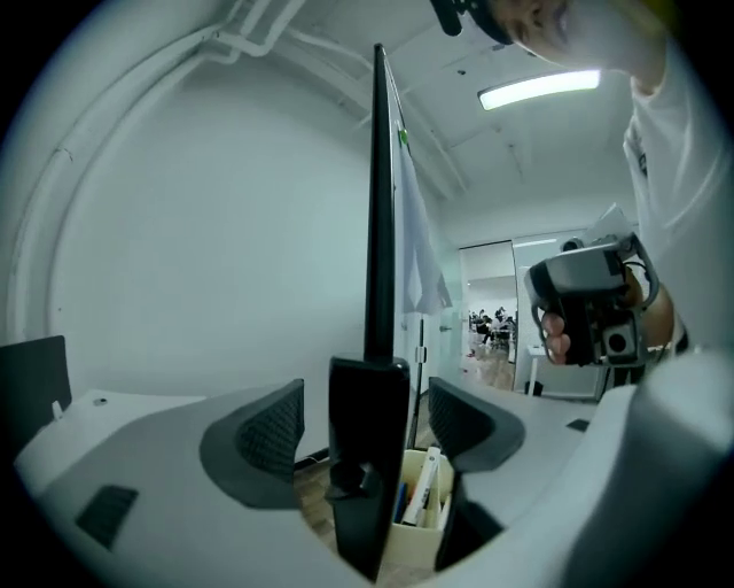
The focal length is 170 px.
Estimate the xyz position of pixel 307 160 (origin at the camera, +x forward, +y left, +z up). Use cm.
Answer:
(114.8, 47.8, 107.2)

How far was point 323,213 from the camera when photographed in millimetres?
1233

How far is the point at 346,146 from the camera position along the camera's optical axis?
1482 millimetres

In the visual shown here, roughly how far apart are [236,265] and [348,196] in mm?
1111

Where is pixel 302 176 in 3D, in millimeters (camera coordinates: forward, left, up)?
(1107, 489, 880)

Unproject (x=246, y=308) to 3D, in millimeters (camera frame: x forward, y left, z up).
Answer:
(797, 635, -76)

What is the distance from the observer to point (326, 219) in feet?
4.079

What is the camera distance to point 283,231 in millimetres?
988

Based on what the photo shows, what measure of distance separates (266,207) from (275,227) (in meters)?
0.145

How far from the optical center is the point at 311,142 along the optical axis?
1169 millimetres

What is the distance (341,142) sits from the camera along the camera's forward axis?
1.426 meters

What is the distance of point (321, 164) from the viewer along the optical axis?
1246mm

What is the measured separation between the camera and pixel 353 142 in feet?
5.140

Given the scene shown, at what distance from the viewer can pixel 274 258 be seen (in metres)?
0.936
